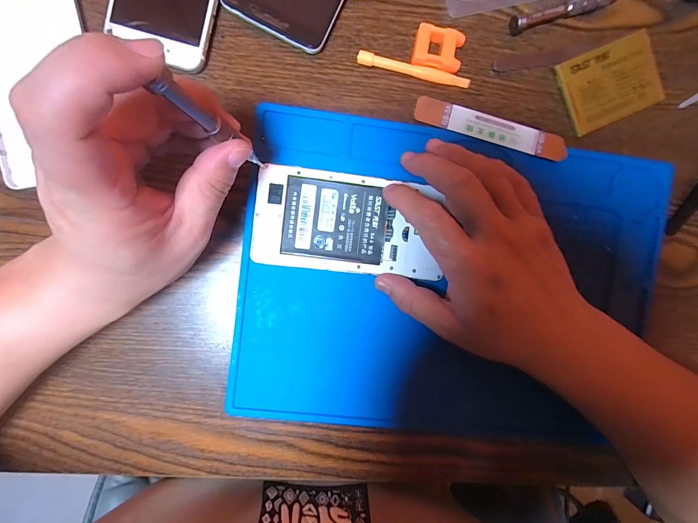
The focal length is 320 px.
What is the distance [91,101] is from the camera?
10.1cm

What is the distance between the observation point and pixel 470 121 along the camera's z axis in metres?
0.24

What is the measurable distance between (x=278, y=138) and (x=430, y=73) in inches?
4.66

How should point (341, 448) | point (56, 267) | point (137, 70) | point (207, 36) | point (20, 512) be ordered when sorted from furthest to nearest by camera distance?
1. point (20, 512)
2. point (341, 448)
3. point (207, 36)
4. point (56, 267)
5. point (137, 70)

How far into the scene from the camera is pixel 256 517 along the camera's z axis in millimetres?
246

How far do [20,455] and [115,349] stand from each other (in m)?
0.10

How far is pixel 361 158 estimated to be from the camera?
235 mm

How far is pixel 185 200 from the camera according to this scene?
169 millimetres

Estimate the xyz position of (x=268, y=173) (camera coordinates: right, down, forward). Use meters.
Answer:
(-0.056, -0.061, 0.224)

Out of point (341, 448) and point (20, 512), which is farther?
point (20, 512)

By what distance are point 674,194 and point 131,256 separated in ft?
1.24

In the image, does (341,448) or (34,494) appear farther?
(34,494)

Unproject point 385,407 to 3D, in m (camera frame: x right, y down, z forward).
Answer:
(0.029, 0.116, 0.254)

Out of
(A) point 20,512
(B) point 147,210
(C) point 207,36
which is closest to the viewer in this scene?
(B) point 147,210

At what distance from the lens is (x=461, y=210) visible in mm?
202

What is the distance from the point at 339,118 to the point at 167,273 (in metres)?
0.15

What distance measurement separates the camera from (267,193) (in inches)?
8.85

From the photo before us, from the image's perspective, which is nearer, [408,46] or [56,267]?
[56,267]

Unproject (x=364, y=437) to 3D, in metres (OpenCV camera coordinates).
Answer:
(0.012, 0.137, 0.251)

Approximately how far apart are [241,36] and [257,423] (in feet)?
0.93

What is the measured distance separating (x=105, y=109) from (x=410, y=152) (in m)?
0.18

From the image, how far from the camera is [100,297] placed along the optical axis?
17.6 centimetres

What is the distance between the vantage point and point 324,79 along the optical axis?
0.23 metres
